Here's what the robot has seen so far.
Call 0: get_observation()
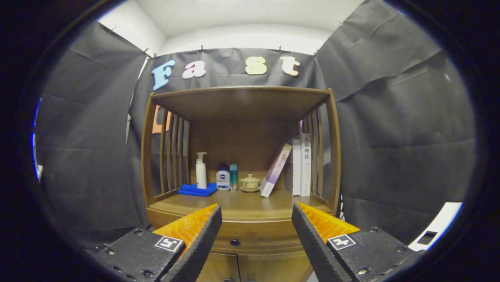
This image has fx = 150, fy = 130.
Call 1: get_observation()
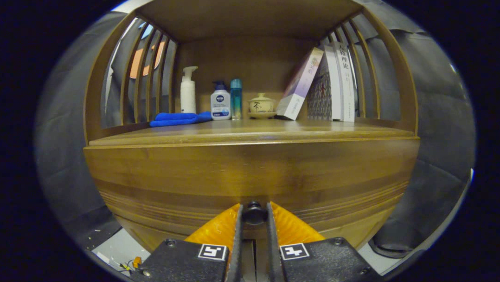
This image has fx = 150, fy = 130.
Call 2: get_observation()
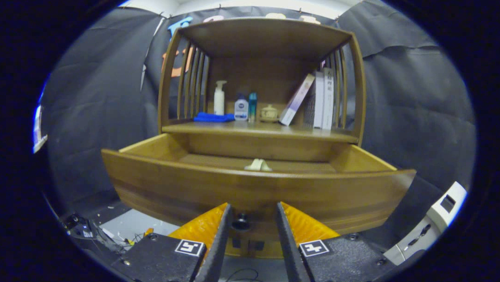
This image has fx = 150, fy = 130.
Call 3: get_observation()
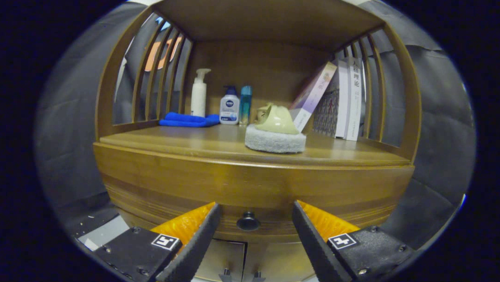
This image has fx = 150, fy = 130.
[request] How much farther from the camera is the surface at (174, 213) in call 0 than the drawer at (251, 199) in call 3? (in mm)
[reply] 185
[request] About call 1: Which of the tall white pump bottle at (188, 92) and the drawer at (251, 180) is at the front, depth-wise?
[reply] drawer
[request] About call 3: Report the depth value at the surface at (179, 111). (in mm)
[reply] 476
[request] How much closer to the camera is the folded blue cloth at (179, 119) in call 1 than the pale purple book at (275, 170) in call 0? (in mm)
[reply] 202
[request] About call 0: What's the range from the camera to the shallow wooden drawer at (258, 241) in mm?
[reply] 309
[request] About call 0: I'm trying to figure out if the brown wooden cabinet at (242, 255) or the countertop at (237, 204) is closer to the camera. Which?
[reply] brown wooden cabinet
